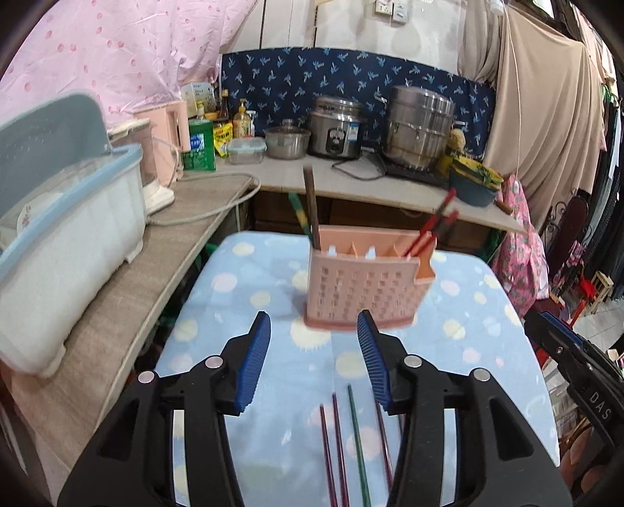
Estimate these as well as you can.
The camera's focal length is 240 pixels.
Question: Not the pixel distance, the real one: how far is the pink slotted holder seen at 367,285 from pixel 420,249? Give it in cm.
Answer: 8.3 centimeters

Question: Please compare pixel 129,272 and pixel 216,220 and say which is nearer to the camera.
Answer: pixel 129,272

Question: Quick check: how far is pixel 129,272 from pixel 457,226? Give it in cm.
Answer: 102.7 centimeters

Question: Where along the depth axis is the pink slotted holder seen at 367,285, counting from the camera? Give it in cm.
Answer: 30.2 centimeters

